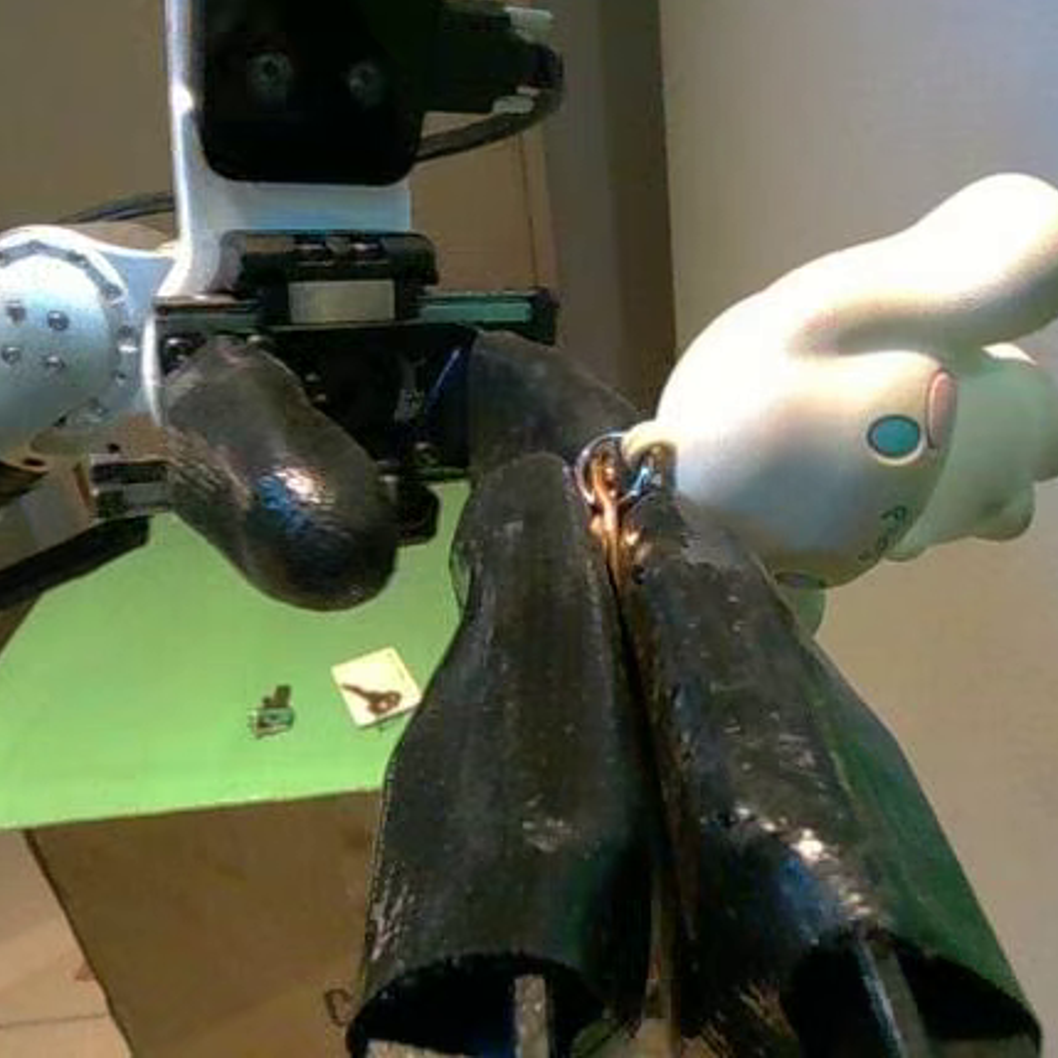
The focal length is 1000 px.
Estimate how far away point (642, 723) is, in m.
0.066
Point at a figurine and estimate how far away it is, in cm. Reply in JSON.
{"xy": [866, 408], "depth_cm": 10.0}
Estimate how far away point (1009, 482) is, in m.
0.111
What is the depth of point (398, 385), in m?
0.180
